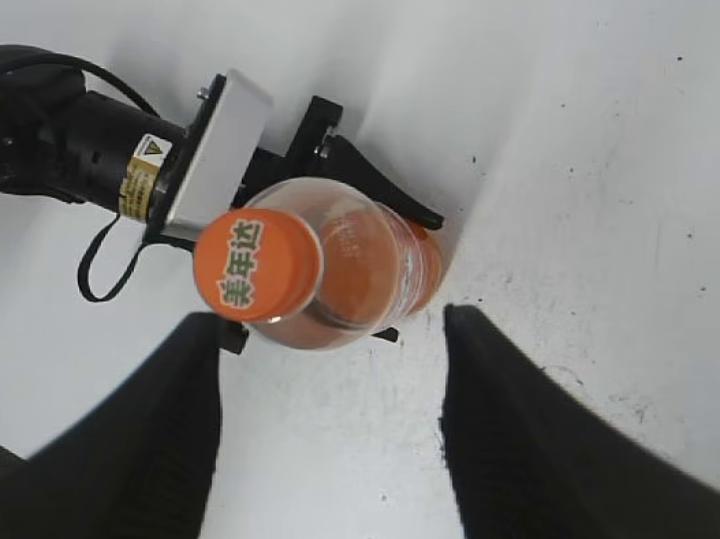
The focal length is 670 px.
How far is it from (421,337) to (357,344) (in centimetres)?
3.9

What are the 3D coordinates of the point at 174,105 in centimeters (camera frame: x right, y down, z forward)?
(-12.2, -10.8, 43.1)

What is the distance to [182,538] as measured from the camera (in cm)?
9.7

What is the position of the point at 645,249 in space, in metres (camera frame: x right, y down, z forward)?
(0.154, -0.011, 0.370)

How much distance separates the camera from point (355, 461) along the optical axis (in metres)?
0.409

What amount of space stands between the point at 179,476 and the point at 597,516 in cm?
5.5

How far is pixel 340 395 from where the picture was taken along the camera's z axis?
410 millimetres

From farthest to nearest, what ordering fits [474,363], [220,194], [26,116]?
[26,116] → [220,194] → [474,363]

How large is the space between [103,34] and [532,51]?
28.2cm

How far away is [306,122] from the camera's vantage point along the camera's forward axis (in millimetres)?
349

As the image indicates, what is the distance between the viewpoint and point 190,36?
0.429m

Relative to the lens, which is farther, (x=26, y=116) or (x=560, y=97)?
(x=560, y=97)

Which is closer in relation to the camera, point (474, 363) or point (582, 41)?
point (474, 363)

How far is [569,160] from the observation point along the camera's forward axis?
1.237ft

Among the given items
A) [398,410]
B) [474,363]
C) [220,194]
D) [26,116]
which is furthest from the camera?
[398,410]

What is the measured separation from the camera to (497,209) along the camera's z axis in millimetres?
387

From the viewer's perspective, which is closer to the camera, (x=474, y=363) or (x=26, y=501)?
(x=26, y=501)

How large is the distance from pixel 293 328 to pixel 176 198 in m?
0.103

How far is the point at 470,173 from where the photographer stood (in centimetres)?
39.0

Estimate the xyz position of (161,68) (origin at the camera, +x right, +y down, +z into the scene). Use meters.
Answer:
(-0.131, -0.133, 0.433)

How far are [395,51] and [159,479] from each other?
0.355 metres

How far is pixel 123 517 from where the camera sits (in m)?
0.069

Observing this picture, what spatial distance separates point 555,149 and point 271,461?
25.2 centimetres
